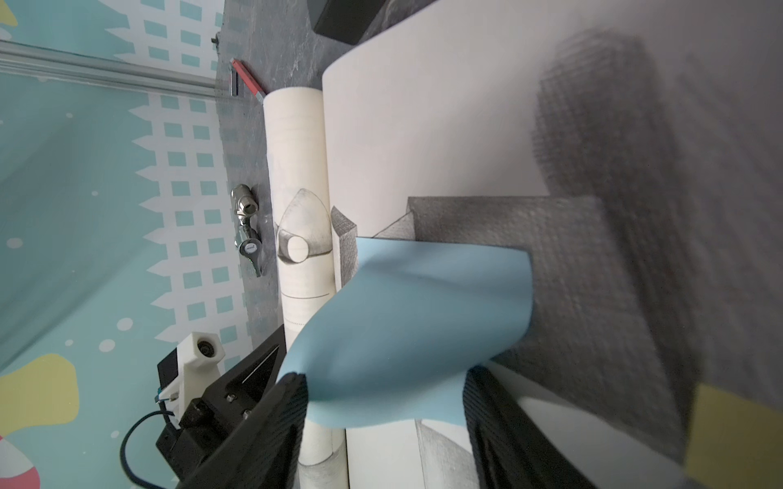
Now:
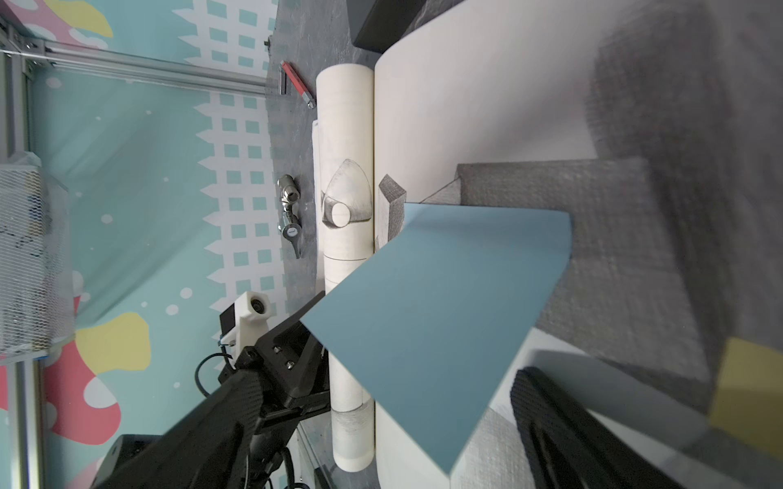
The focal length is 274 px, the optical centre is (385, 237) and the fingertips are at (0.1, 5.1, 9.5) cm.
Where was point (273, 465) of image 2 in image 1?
out of view
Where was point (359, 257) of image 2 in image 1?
[320, 294]
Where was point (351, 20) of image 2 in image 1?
[310, 8]
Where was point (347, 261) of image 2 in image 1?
[307, 299]
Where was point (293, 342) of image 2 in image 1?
[250, 386]
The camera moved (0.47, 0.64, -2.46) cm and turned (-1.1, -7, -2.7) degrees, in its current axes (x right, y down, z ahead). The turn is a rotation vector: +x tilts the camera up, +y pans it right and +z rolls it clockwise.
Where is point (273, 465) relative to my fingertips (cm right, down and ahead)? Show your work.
Match in image 1: out of view, so can't triangulate
Depth by eye ≈ 23.3 cm
Right of the camera ≈ -9.6 cm
Down from the camera ≈ 18.2 cm
Offset = (right, down, depth) − fingertips = (-9.6, 18.2, 23.3) − (0.1, 5.1, 9.5) = (-9.7, 13.1, 13.8) cm
Between the fingers? no
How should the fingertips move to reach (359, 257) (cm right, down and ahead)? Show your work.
Match in image 1: (320, 294)
Lens distortion: small, but non-square pixels can throw off triangulation
Depth by eye ≈ 19.0 cm
Right of the camera = (x − centre x) × depth / focal length = (359 − 385) × 19.0 / 274 = -1.8 cm
Down from the camera = (y − centre y) × depth / focal length = (257 − 237) × 19.0 / 274 = 1.4 cm
Offset = (right, down, depth) − fingertips = (-1.8, 1.4, 19.0) − (0.1, 5.1, 9.5) = (-1.9, -3.7, 9.5) cm
Between the fingers? no
